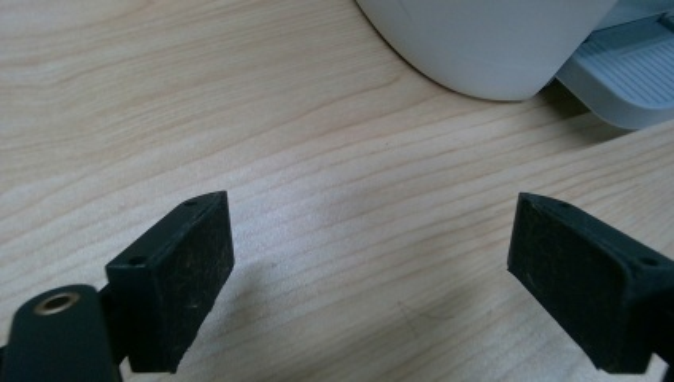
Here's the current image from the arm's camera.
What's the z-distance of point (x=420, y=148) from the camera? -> 13.7 centimeters
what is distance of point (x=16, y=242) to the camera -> 11.4 centimeters
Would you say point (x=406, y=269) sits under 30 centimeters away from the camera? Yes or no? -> Yes
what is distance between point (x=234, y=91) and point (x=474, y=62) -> 9.9 centimeters
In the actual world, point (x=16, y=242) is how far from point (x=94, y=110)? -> 5.7 centimeters
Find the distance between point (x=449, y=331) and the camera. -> 10.5 centimeters
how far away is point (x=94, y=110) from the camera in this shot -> 14.1 centimeters
